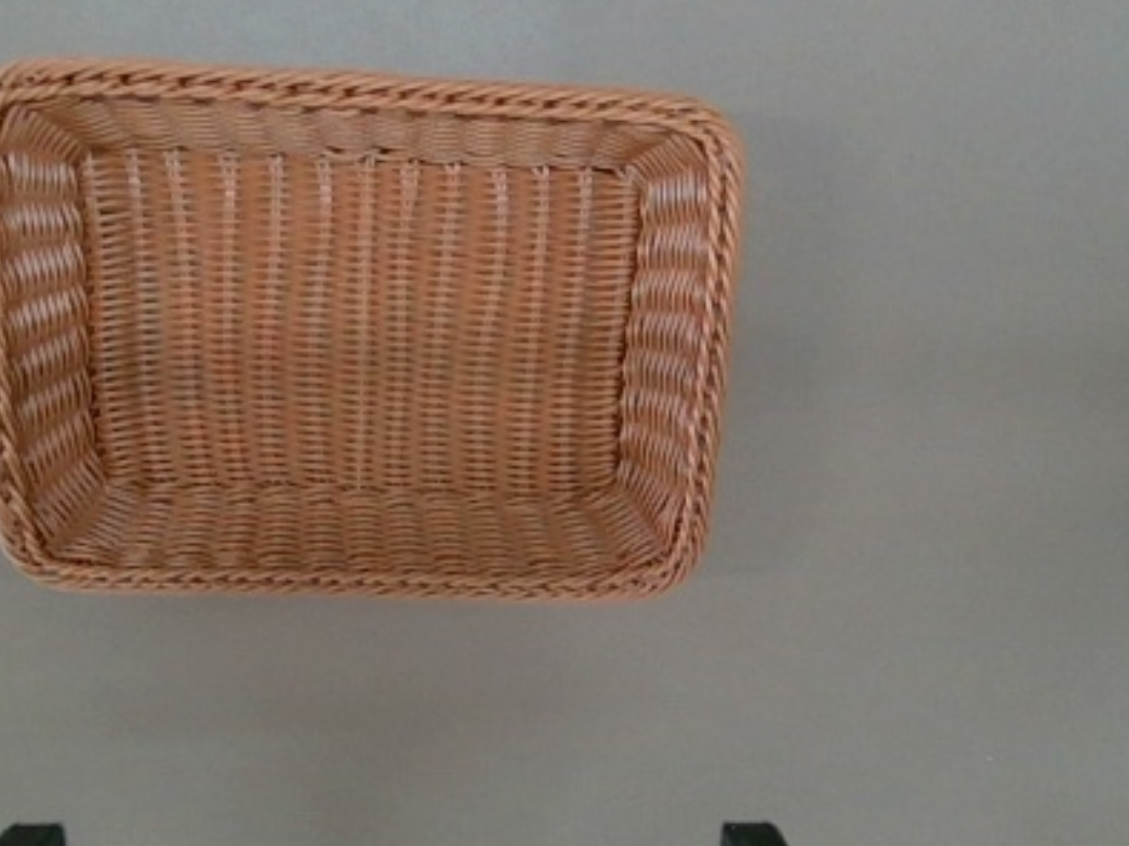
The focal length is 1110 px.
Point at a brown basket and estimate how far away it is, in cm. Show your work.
Location: (327, 332)
Edges: (336, 589), (355, 75)
Apparent span = sqrt((355 - 336)^2 + (589 - 75)^2) = 514 px
True span ≈ 23.9 cm
Depth = focal length * true span / apparent span = 1110 * 23.9 / 514 = 51.6 cm
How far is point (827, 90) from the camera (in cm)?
55.4
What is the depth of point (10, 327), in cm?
50.2
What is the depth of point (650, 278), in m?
0.559
